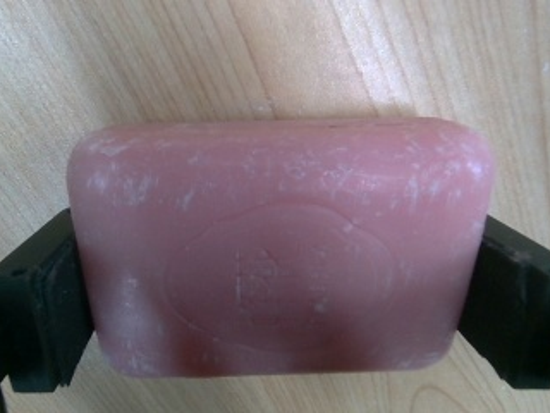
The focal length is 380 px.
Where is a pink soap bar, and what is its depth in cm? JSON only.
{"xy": [279, 236], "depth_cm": 6.3}
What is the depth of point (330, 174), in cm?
6.0
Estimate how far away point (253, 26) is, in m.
0.081
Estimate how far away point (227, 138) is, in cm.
6.1
